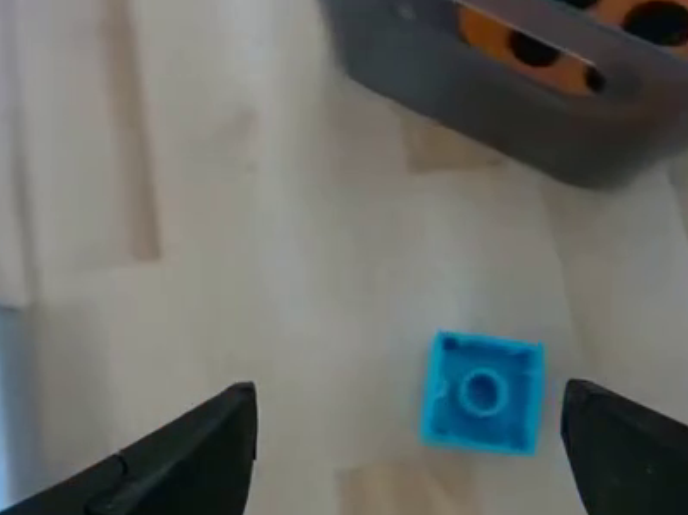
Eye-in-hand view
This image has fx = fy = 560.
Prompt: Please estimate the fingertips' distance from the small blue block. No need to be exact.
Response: roughly 57 millimetres

